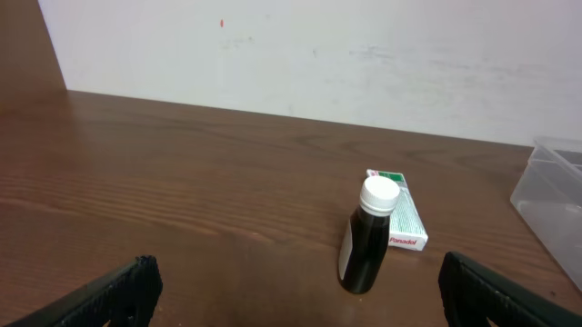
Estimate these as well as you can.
How much left-right adjustment before the fingers are lined up with the box at column 546, row 196? Roughly is fine. Spell it out.
Answer: Thirty-two centimetres to the right.
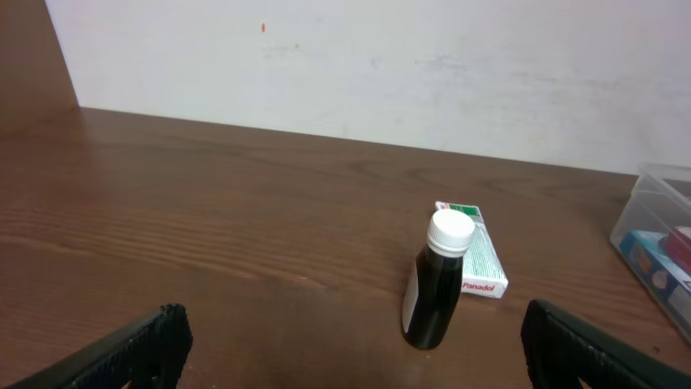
How much left-right adjustment before the fingers are lined up with the bottle at column 435, row 281? Roughly is fine. Spell it out.
Answer: Six centimetres to the right.
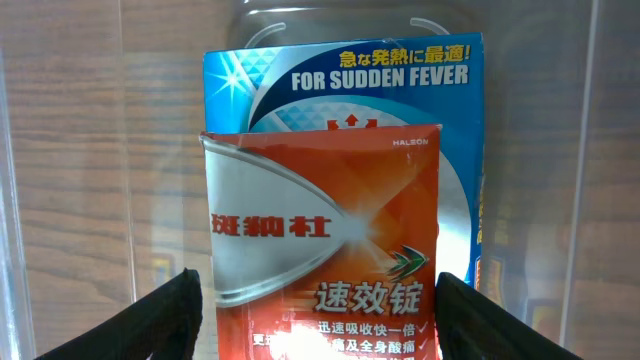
How much left-right adjustment before the fingers are lined up with the container at column 105, row 226? Roughly is fine. Spell it out.
Answer: Eleven centimetres to the left.
